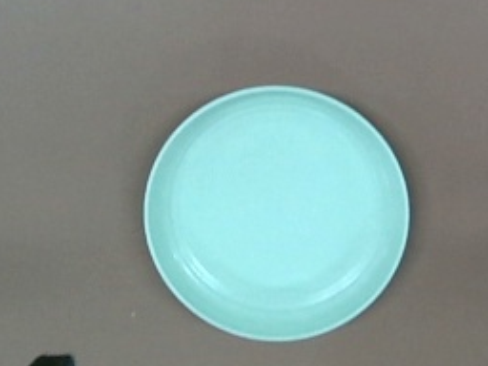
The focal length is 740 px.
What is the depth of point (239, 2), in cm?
55.3
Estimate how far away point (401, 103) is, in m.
0.568
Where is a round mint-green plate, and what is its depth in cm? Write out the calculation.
Location: (275, 210)
Edge pixels: (159, 154), (393, 271)
Size in the image = √((393 − 159)² + (271 − 154)²) = 262 px
Actual size ≈ 19.8 cm
Distance = focal length × actual size / size in the image = 740 × 19.8 / 262 = 55.9 cm
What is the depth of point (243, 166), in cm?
56.7
